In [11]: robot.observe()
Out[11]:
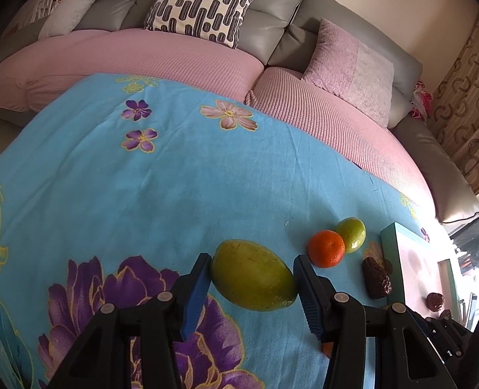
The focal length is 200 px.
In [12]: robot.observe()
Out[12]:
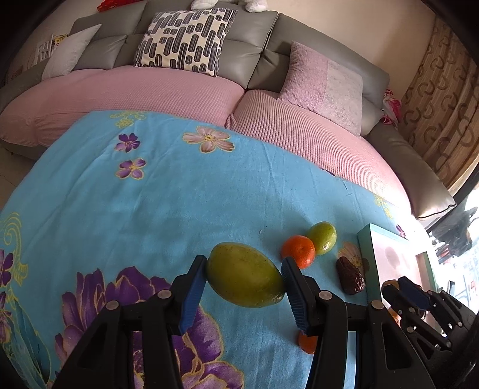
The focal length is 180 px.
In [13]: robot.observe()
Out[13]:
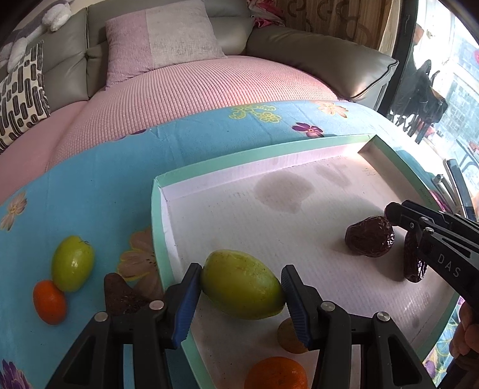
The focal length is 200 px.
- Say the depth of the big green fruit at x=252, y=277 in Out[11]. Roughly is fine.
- 4 inches
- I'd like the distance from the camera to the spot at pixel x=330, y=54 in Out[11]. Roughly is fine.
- 22 inches
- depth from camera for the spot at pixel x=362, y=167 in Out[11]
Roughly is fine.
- 15 inches
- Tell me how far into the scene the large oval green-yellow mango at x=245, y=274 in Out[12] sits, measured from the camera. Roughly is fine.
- 4 inches
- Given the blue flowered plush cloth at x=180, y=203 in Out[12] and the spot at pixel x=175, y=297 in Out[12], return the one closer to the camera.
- the spot at pixel x=175, y=297 in Out[12]
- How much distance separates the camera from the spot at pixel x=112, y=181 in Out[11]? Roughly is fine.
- 6 inches
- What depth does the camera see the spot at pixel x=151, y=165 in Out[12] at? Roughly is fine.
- 9 inches
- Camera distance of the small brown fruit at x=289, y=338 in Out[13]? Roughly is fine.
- 3 inches
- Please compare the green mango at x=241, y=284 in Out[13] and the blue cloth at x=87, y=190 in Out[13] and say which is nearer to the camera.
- the green mango
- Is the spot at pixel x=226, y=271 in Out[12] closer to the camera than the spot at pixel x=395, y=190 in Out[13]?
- yes
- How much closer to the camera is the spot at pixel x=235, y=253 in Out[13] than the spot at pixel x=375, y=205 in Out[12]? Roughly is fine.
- 10 inches
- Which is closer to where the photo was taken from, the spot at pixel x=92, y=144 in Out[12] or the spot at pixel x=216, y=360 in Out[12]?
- the spot at pixel x=216, y=360 in Out[12]
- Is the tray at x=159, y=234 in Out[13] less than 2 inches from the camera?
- no
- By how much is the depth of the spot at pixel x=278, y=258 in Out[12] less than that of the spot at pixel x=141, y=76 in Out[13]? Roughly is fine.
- 10 inches
